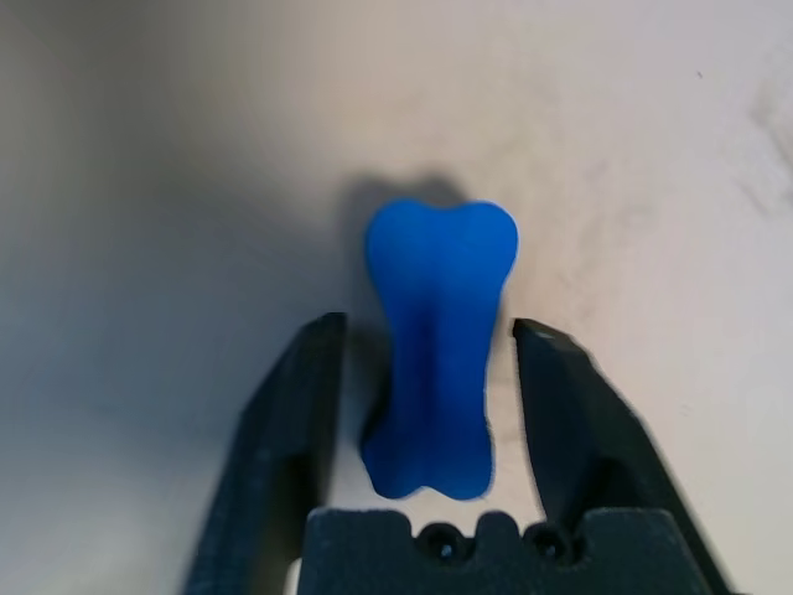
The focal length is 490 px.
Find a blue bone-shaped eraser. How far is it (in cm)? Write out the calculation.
Position in the image: (439, 263)
Endpoints: (437, 488), (442, 209)
Span in pixels = √((442 - 437)² + (488 - 209)²) = 279 px
Actual span ≈ 6.3 cm
Distance = focal length × actual span / span in pixels = 490 × 6.3 / 279 = 11.1 cm
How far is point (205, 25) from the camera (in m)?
0.11
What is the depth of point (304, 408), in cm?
8.1
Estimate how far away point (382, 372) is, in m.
0.12
